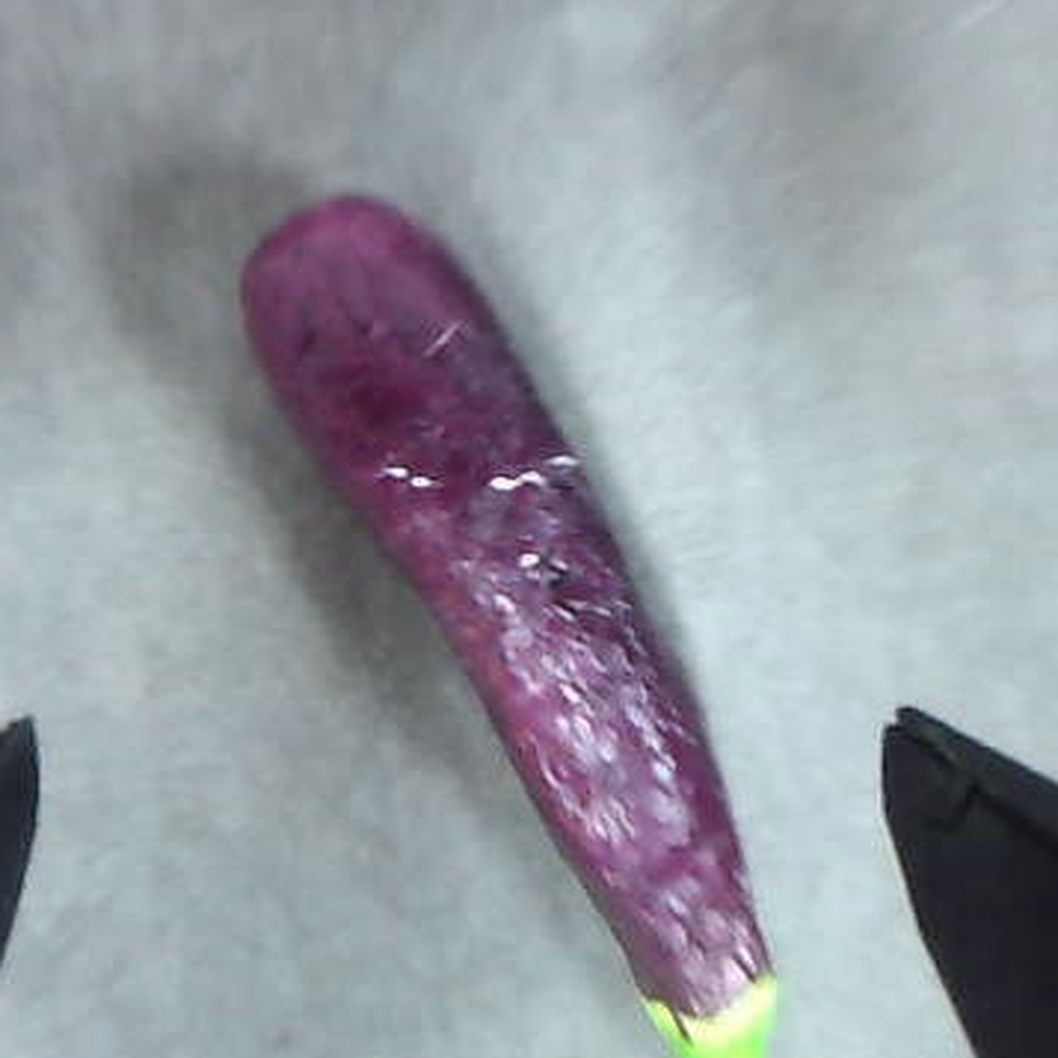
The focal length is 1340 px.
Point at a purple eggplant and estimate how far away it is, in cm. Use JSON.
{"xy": [389, 360], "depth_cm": 20.7}
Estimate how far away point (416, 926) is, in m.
0.25
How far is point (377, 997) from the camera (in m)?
0.25
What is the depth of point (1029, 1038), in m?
0.11
